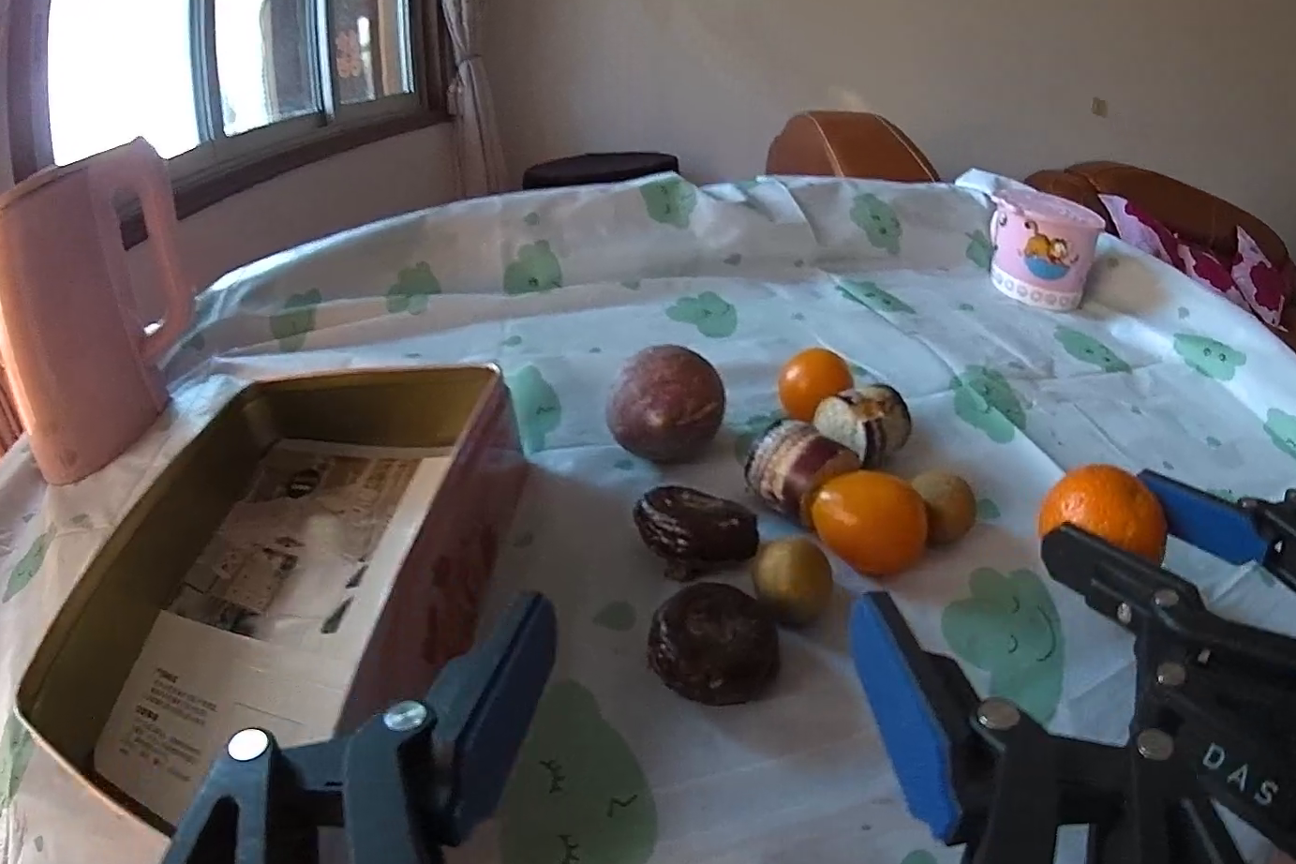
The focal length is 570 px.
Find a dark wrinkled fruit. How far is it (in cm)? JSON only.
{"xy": [715, 646], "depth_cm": 14.3}
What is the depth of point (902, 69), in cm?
194.4
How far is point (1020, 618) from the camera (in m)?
0.168
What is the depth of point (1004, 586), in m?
0.181
